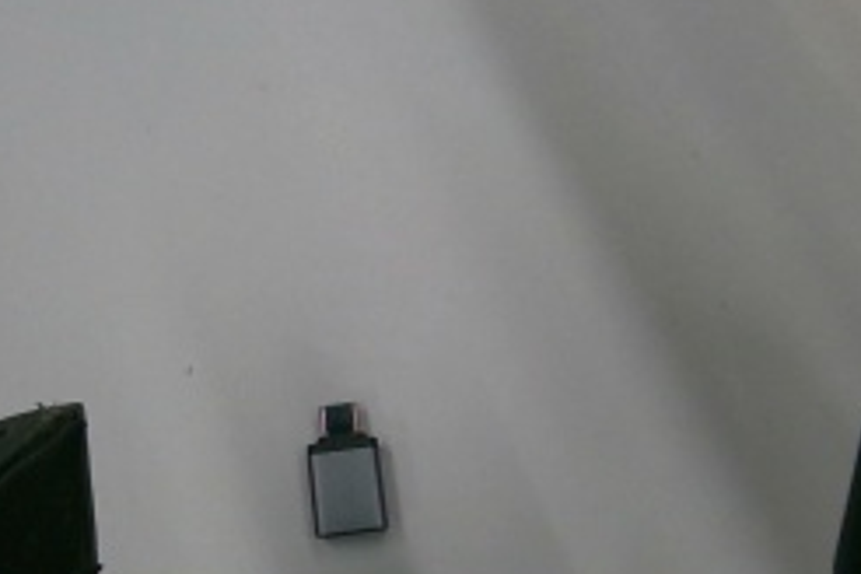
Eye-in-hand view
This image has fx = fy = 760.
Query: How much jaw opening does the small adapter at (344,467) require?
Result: About 1.4 centimeters, judging by the image.
